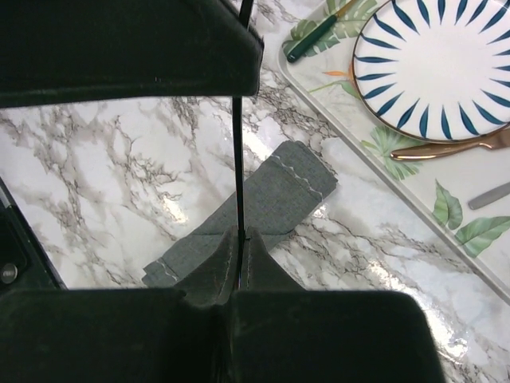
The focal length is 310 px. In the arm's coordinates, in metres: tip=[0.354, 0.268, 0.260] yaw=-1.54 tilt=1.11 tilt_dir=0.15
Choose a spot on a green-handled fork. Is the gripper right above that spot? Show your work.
Green-handled fork: pixel (315, 36)
Spot straight below the gripper: (297, 251)
Offset right in the image: about 0.037 m
Offset up in the image: about 0.277 m
Image right, in the arm's axes = (cos(yaw), sin(yaw)) = (cos(-1.54), sin(-1.54)) = (0.031, -1.000)
Image up, in the arm's axes = (-sin(yaw), cos(yaw)) = (1.000, 0.031)
Move = offset right * image right + offset up * image up = 0.037 * (0.031, -1.000) + 0.277 * (1.000, 0.031) = (0.278, -0.028) m
Target = tip + move = (0.354, 0.268) + (0.278, -0.028) = (0.632, 0.240) m
Distance to move = sqrt(0.278^2 + (-0.028)^2) = 0.279 m
Lined up (within 0.02 m)? 0.279 >= 0.02, so no
